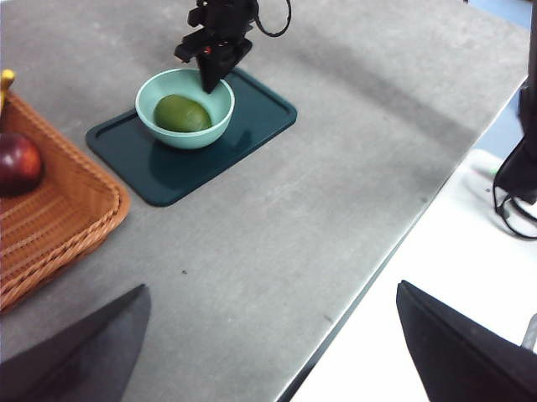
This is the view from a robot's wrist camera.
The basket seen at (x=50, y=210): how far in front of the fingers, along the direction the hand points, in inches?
11.4 inches
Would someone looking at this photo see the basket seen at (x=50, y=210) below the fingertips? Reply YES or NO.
NO
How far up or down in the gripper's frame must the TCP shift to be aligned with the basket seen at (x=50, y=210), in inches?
3.4 inches down
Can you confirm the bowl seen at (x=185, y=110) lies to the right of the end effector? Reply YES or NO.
NO
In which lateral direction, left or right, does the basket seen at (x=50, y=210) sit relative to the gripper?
left
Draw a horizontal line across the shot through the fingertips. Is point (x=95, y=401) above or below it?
below
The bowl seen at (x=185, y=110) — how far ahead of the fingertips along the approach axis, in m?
0.390 meters
